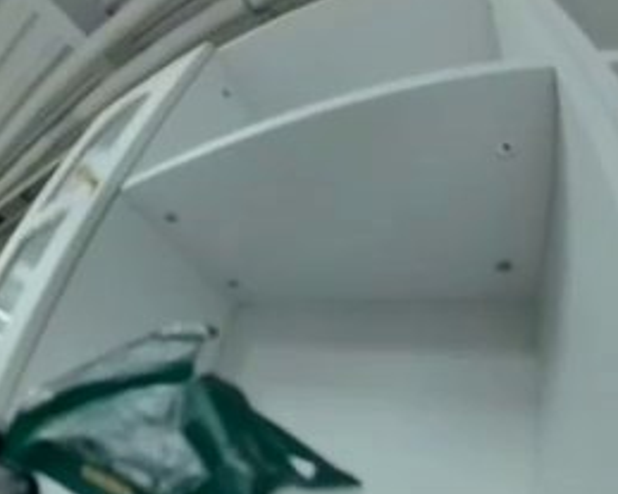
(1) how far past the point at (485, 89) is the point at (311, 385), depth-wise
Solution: 159 mm
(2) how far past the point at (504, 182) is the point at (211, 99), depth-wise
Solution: 263 mm
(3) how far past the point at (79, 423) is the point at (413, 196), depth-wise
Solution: 204 mm
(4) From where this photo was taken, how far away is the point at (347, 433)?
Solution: 340 mm
